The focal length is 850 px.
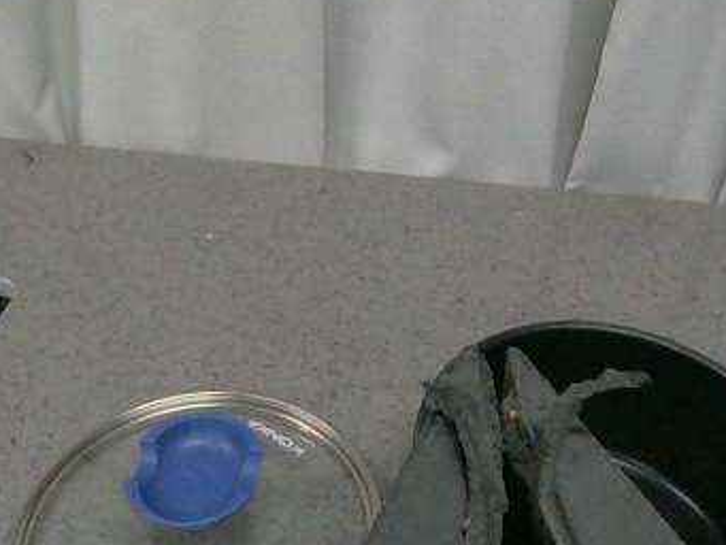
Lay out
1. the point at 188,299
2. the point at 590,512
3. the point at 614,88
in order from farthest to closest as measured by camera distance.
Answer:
the point at 614,88, the point at 188,299, the point at 590,512

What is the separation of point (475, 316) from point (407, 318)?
45mm

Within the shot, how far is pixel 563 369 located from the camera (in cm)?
41.7

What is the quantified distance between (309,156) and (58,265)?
217 millimetres

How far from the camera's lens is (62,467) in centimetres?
43.9

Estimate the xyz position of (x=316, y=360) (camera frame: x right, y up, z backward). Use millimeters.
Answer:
(-28, -53, -517)

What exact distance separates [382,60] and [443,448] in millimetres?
596

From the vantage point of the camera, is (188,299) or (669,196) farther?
(669,196)

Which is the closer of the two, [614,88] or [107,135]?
[614,88]

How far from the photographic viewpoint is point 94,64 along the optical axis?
0.674 metres

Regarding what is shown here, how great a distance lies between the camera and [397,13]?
62.3 centimetres

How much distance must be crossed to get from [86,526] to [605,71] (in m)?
0.451

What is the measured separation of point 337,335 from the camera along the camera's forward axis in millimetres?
537

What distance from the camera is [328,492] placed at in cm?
43.6

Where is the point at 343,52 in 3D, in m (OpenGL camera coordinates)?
(-0.014, 0.170, -0.649)

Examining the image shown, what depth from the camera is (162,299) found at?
0.559m

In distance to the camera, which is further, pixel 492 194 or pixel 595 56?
pixel 492 194

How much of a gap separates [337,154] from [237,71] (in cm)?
10.7

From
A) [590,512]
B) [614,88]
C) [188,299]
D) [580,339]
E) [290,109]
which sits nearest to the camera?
[590,512]

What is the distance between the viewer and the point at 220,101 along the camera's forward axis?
0.673 m

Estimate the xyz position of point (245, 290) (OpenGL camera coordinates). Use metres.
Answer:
(-0.077, -0.011, -0.570)

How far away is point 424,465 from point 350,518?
1.185ft

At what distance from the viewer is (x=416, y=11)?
24.36 inches
